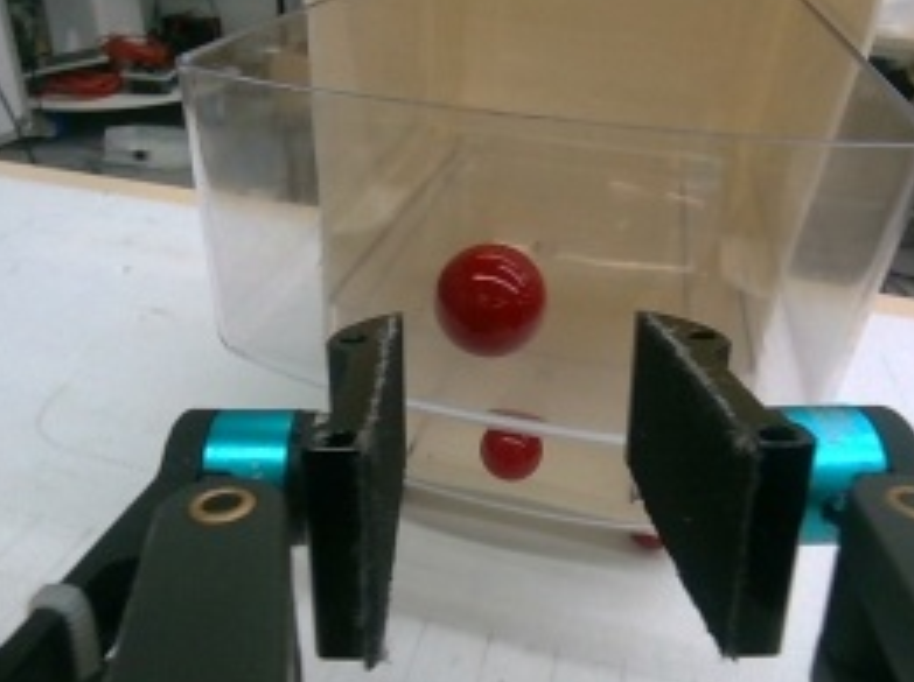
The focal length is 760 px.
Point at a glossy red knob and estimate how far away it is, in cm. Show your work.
Pixel: (488, 285)
Edges: (490, 246), (490, 354)
Size in pixels = 354 - 246 = 108 px
Physical size ~ 2.0 cm
Distance from the camera = focal length * physical size / size in pixels = 760 * 2.0 / 108 = 14.1 cm
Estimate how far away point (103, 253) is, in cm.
42.3
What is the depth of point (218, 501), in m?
0.067
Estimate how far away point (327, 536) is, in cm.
7.5
